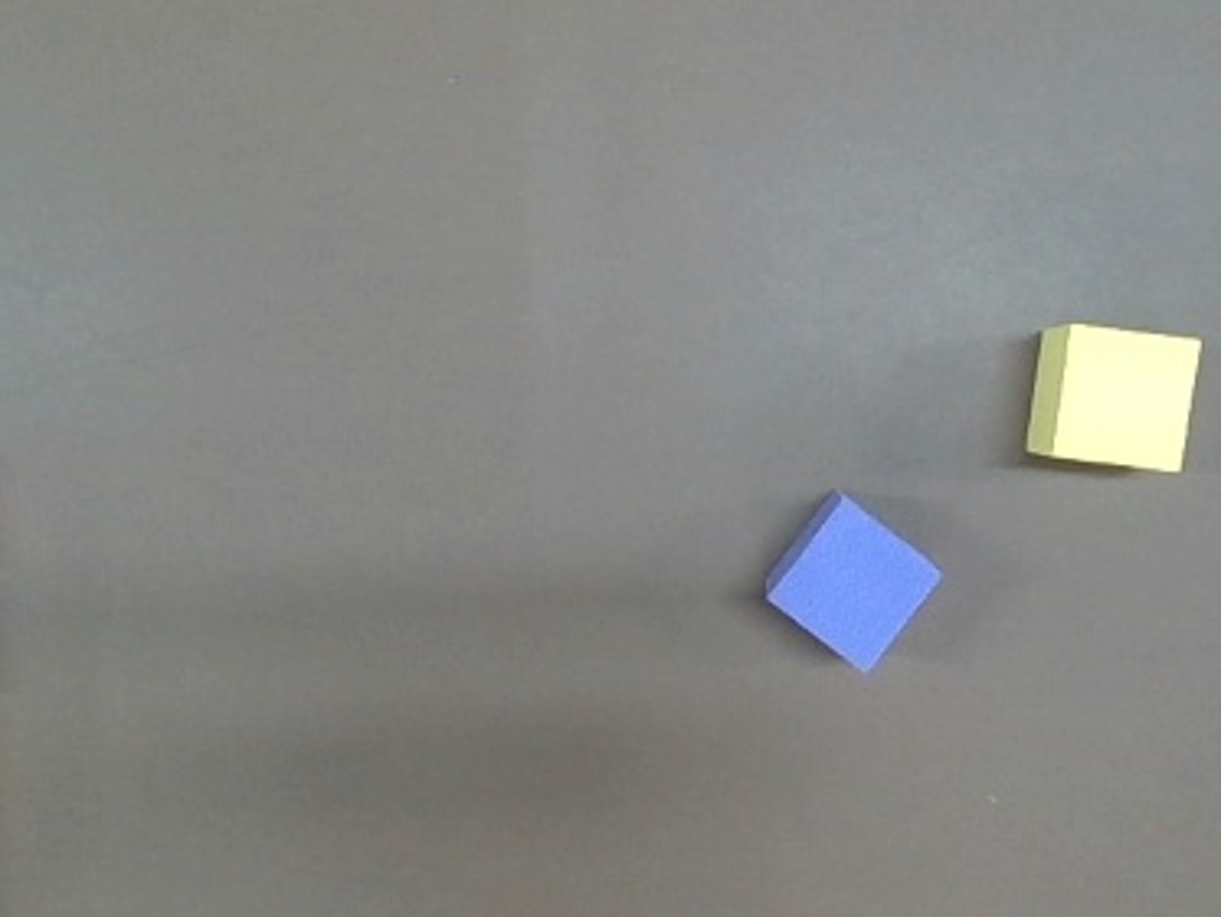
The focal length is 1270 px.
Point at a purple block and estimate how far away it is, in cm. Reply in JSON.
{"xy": [852, 578], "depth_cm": 59.5}
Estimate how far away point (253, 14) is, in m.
0.636
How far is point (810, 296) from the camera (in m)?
0.641
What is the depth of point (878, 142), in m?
0.632
